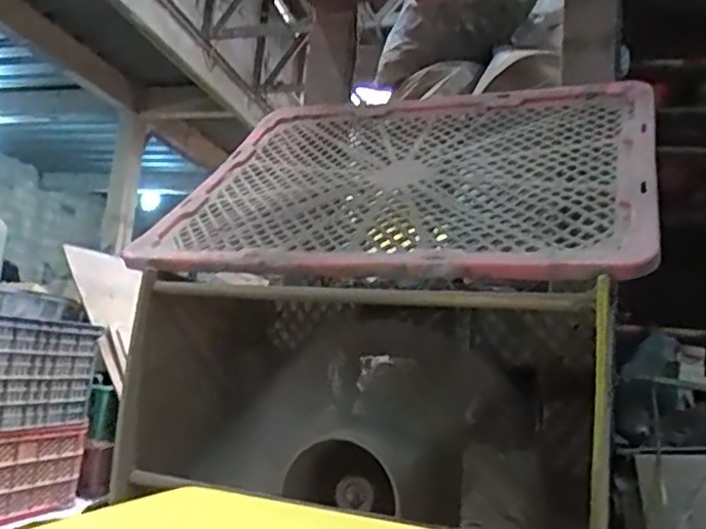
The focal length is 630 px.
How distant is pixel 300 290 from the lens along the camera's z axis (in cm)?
53.1

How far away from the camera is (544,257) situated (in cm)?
47.2

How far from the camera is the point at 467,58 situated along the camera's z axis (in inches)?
44.87

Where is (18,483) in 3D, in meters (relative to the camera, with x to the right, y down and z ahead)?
(-1.206, 0.791, 2.283)

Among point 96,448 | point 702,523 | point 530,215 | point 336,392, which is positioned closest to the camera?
point 530,215

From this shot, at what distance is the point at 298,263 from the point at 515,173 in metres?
0.227

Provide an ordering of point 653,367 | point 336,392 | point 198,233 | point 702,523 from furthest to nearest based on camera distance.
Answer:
point 653,367 → point 702,523 → point 336,392 → point 198,233

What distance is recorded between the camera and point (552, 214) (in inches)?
20.84

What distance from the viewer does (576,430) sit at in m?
0.625

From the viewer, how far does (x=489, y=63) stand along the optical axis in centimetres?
110.3

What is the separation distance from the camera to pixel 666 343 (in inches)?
42.87

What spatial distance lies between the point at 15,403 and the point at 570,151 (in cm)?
223.4

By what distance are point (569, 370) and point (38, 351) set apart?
2193 mm

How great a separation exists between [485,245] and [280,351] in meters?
0.348

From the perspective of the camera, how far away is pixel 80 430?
8.311ft

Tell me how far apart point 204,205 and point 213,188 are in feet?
0.116

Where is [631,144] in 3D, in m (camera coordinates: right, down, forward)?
(0.264, -0.114, 0.600)

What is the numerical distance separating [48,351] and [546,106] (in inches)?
86.61

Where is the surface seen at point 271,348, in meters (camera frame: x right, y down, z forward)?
(-0.099, 0.102, 0.769)

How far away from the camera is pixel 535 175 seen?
58.4cm

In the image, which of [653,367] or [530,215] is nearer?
[530,215]

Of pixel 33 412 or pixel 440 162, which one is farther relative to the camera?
pixel 33 412

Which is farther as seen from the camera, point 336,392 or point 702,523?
point 702,523
